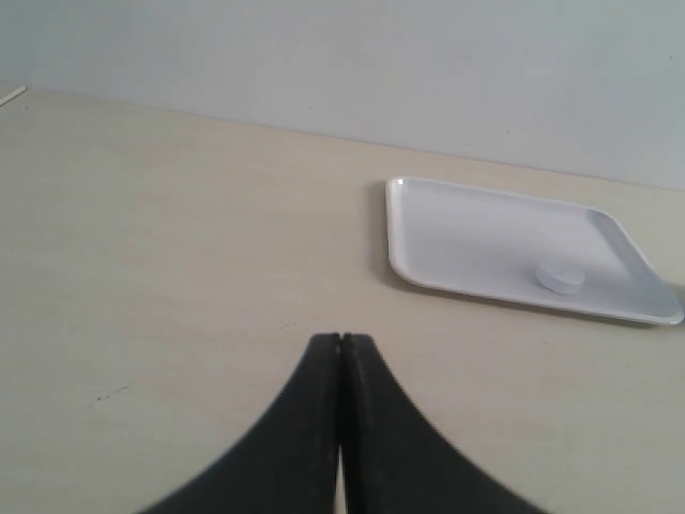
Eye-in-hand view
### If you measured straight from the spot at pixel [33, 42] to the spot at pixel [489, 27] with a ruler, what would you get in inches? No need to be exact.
The spot at pixel [33, 42] and the spot at pixel [489, 27] sit about 21 inches from each other.

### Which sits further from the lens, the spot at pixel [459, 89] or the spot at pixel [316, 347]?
Out of the spot at pixel [316, 347] and the spot at pixel [459, 89], the one further from the camera is the spot at pixel [459, 89].

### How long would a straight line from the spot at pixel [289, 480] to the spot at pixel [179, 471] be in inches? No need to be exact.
The 3D distance between the spot at pixel [289, 480] and the spot at pixel [179, 471] comes to 10 inches.

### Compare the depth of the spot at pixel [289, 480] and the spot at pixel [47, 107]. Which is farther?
Checking the spot at pixel [289, 480] against the spot at pixel [47, 107], the farther from the camera turns out to be the spot at pixel [47, 107].

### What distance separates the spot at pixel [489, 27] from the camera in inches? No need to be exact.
The estimated depth of the spot at pixel [489, 27] from the camera is 23 inches.

